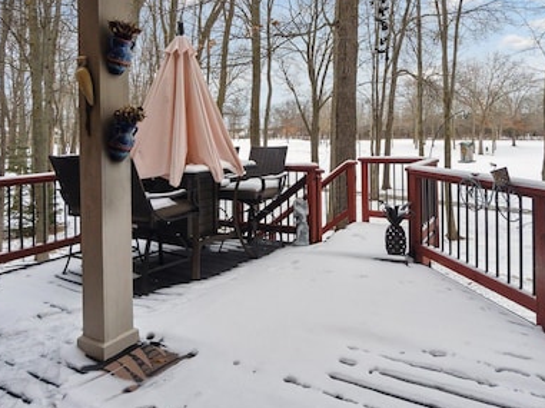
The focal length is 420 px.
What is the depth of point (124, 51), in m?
2.432
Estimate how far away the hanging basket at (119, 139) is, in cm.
244.7
